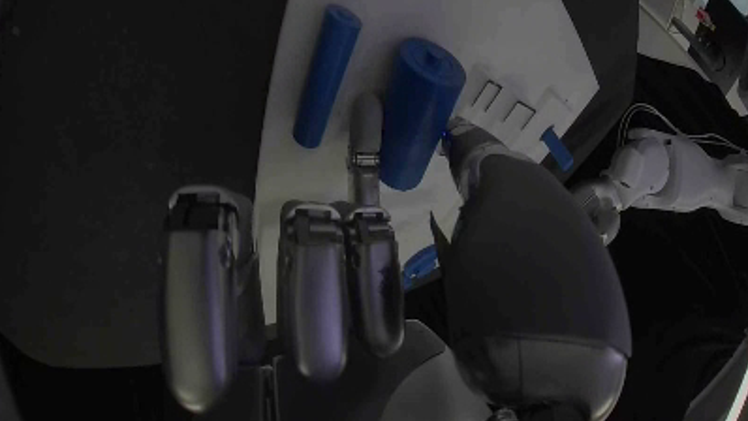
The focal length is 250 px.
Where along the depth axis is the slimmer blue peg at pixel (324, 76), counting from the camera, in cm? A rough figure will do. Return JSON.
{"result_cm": 9}
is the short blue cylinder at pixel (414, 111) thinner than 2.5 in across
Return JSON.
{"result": true}
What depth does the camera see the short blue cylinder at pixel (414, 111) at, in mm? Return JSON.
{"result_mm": 106}
